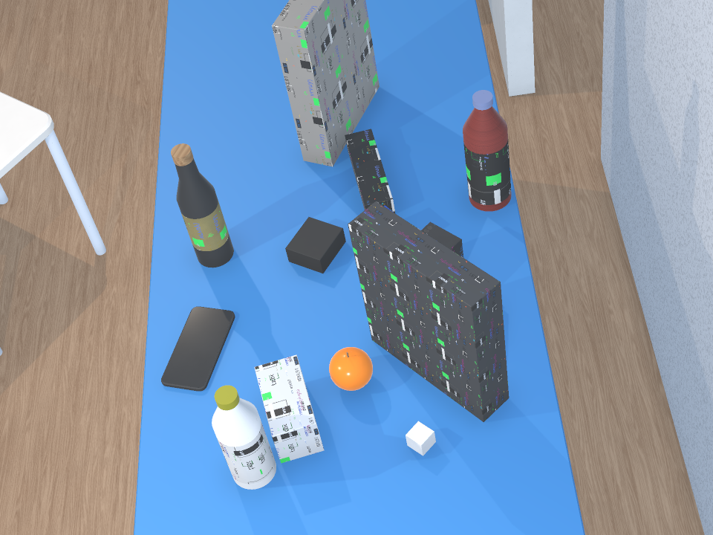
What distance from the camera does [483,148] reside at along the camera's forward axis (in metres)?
1.847

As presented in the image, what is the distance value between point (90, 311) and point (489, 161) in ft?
4.938

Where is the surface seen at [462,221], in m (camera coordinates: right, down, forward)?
(0.168, -0.074, 1.946)

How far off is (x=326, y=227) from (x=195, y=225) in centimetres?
20.6

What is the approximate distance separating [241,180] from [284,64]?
0.245m

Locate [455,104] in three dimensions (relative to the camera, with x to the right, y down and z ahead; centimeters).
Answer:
(17.2, -28.3, 212.4)

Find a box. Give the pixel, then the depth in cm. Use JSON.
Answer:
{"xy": [368, 169], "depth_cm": 199.8}

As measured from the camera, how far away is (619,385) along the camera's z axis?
8.905 feet

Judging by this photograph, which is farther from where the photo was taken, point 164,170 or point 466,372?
point 164,170

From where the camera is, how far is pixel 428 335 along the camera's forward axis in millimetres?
1652

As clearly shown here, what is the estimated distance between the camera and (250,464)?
5.354ft

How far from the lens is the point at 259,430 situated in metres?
1.607

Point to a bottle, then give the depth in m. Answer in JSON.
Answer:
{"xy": [486, 155], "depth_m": 1.857}

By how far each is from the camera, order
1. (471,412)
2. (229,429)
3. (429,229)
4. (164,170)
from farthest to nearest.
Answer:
(164,170), (429,229), (471,412), (229,429)

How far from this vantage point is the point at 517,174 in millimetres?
3173

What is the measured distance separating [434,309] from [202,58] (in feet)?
3.049

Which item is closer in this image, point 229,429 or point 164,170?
point 229,429

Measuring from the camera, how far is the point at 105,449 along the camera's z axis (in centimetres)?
278.9

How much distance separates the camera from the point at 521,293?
183.5 centimetres
